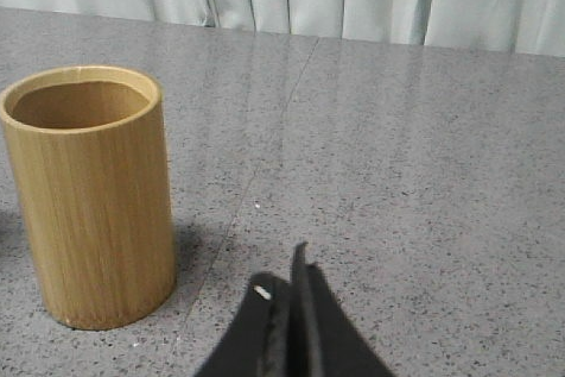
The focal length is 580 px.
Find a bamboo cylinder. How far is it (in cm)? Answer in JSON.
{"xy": [64, 139], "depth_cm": 27.6}
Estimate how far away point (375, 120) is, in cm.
57.5
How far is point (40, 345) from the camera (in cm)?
32.6
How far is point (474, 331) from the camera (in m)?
0.341
